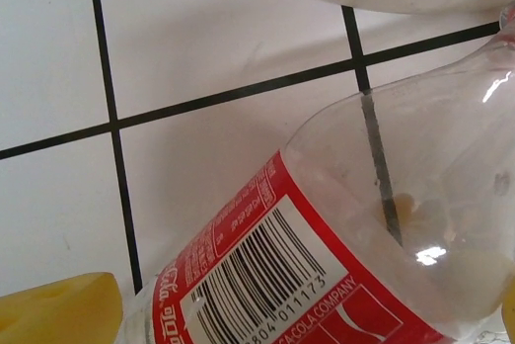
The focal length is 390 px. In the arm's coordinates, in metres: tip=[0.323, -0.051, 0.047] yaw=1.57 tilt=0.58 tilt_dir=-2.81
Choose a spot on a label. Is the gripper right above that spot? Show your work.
Label: at (264, 302)
Spot straight below the gripper: (311, 293)
Offset right in the image ≈ -0.004 m
Offset up in the image ≈ 0.005 m (as if seen from straight overhead; perspective puts the point's pixel below the landing spot)
Image right, in the arm's axes = (cos(yaw), sin(yaw)) = (cos(1.57), sin(1.57)) = (0.001, 1.000)
Image up, in the arm's axes = (-sin(yaw), cos(yaw)) = (-1.000, 0.001)
Move = offset right × image right + offset up × image up = -0.004 × (0.001, 1.000) + 0.005 × (-1.000, 0.001) = (-0.005, -0.004) m
Goal = tip + move = (0.323, -0.051) + (-0.005, -0.004) = (0.318, -0.055) m
Distance to move = √((-0.005)² + (-0.004)²) = 0.006 m
Lined up (within 0.02 m)? 0.006 < 0.02, so yes
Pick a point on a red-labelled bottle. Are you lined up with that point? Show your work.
Red-labelled bottle: at (370, 247)
Spot straight below the gripper: (311, 293)
Offset right in the image ≈ 0.015 m
Offset up in the image ≈ 0.015 m
Image right, in the arm's axes = (cos(yaw), sin(yaw)) = (cos(1.57), sin(1.57)) = (0.001, 1.000)
Image up, in the arm's axes = (-sin(yaw), cos(yaw)) = (-1.000, 0.001)
Move = offset right × image right + offset up × image up = 0.015 × (0.001, 1.000) + 0.015 × (-1.000, 0.001) = (-0.015, 0.015) m
Goal = tip + move = (0.323, -0.051) + (-0.015, 0.015) = (0.308, -0.036) m
Distance to move = √((-0.015)² + 0.015²) = 0.021 m
Lined up (within 0.02 m)? 0.021 ≥ 0.02, so no
